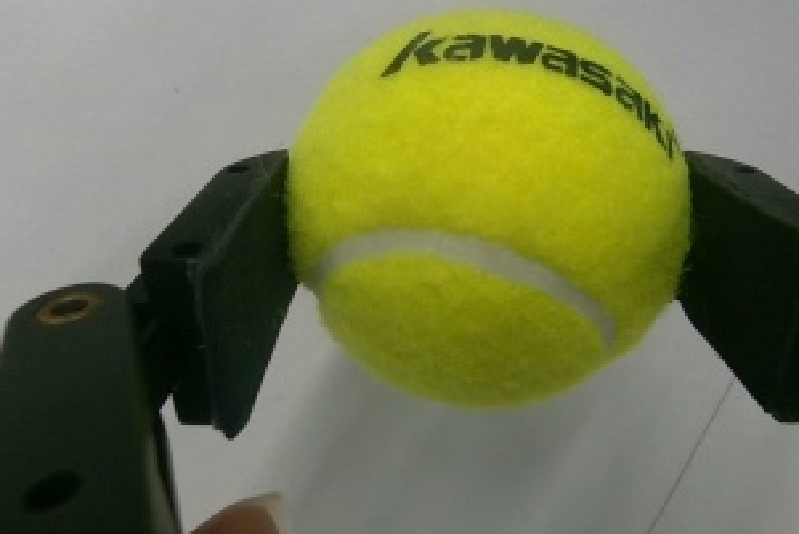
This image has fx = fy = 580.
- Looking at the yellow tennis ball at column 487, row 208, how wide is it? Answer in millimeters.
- about 66 mm
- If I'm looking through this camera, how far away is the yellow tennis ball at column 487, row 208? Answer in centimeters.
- about 8.1 cm
